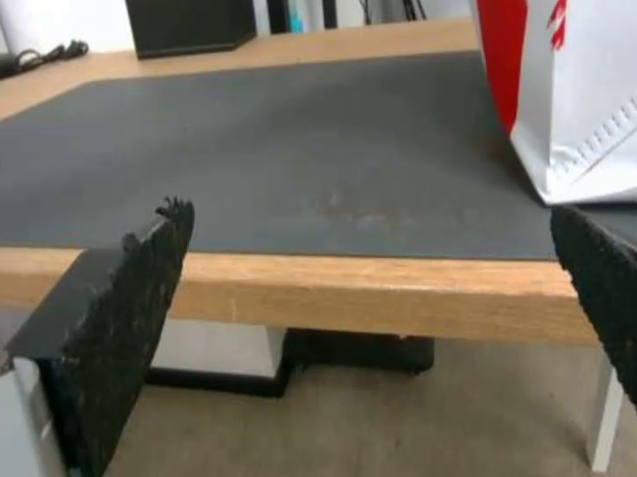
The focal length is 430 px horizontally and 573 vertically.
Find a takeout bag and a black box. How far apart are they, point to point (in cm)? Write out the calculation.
Takeout bag: at (618, 6), depth ~ 22.0 cm
Black box: at (197, 15), depth ~ 77.3 cm
Gap in the image plane ~ 44.1 cm
Depth gap = 77.3 - 22.0 = 55.3 cm
Straight-line distance = sqrt(gap in the image plane**2 + depth gap**2) = sqrt(44.1**2 + 55.3**2) = 70.7 cm
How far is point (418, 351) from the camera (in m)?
1.20
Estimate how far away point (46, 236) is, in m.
0.32
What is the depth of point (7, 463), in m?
0.06
